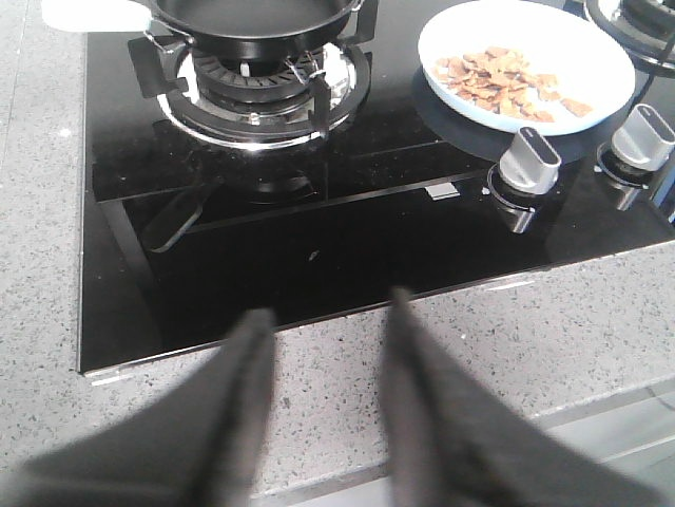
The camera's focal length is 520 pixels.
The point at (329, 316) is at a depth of 0.320 m.
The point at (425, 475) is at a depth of 0.083 m.
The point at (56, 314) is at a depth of 0.318 m.
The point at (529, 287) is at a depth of 0.337 m.
